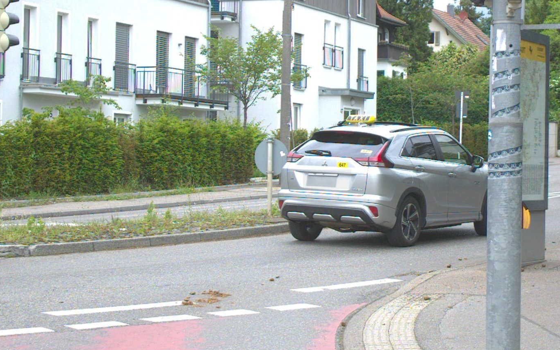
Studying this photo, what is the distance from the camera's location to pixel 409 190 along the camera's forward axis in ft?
60.8

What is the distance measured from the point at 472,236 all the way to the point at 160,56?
99.3 ft

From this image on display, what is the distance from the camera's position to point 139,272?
15.3 metres

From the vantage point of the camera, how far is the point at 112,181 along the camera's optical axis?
113ft

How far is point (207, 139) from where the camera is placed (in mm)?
38043

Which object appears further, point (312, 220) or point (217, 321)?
point (312, 220)

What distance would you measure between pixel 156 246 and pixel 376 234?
2.87 metres

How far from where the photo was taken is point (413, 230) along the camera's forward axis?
18.7 meters

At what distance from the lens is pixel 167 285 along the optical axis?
14051mm

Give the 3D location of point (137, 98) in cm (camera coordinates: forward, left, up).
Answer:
(4826, 489, 260)

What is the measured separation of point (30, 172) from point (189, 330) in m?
21.9

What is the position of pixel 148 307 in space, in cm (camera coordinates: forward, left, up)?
(1238, 115, -116)

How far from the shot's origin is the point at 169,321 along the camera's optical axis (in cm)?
1155

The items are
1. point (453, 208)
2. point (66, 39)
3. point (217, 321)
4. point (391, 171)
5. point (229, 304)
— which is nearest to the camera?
point (217, 321)

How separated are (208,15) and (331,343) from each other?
1695 inches

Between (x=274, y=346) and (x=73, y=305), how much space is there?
267 cm

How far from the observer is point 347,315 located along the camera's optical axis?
12249 mm

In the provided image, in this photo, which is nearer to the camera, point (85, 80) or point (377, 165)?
point (377, 165)

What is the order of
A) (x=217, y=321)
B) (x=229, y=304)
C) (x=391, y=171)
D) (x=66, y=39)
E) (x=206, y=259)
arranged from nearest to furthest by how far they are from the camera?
(x=217, y=321)
(x=229, y=304)
(x=206, y=259)
(x=391, y=171)
(x=66, y=39)

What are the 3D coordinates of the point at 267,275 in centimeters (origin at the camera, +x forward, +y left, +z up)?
(1518, 14, -108)

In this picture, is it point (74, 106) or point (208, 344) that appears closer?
point (208, 344)

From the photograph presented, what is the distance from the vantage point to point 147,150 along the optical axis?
35.8 m

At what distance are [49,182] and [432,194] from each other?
613 inches
